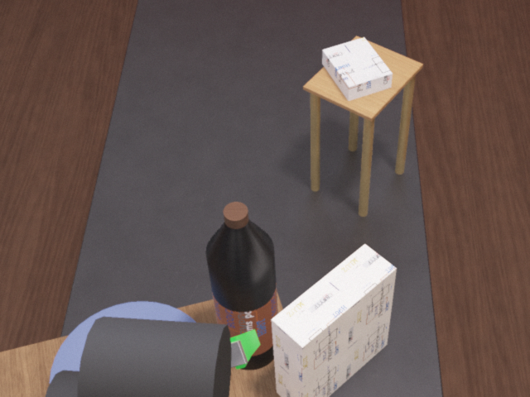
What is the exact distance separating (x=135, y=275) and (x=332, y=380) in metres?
0.375

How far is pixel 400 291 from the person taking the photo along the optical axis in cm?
130.2

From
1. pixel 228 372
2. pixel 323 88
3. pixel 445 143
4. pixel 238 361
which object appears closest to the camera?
pixel 228 372

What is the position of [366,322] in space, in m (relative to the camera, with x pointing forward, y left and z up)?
(1.128, -0.136, -0.167)

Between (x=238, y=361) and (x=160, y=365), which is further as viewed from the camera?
(x=238, y=361)

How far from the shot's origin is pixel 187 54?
169.9 cm

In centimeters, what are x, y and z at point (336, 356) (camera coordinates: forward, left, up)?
(112.1, -9.6, -21.1)

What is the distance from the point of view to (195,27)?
175.4 cm

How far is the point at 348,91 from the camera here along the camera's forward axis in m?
1.226

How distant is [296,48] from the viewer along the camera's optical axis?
5.563 ft

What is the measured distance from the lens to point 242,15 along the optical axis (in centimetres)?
177.4

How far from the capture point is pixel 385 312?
1158 millimetres

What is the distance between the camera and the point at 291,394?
1156mm

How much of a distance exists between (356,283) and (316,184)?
375 millimetres

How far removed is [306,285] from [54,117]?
6.208ft

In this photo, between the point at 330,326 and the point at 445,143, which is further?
the point at 445,143
